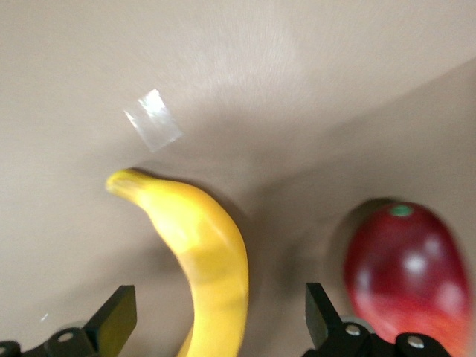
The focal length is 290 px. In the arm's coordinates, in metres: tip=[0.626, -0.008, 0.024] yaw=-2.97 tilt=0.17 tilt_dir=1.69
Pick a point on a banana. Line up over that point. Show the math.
Banana: at (203, 249)
Where the gripper would land: (222, 290)
Offset right in the picture ≈ -0.010 m
Offset up in the picture ≈ 0.025 m
Picture right, in the arm's axes = (cos(yaw), sin(yaw)) = (cos(-2.97), sin(-2.97)) = (-0.985, -0.171)
Picture up, in the arm's axes = (-sin(yaw), cos(yaw)) = (0.171, -0.985)
Move = offset right * picture right + offset up * picture up = -0.010 * (-0.985, -0.171) + 0.025 * (0.171, -0.985) = (0.014, -0.023) m
Goal = tip + move = (0.626, -0.008) + (0.014, -0.023) = (0.640, -0.031) m
Length of the move = sqrt(0.014^2 + (-0.023)^2) = 0.027 m
Lined up already (within 0.02 m)? 0.027 >= 0.02, so no
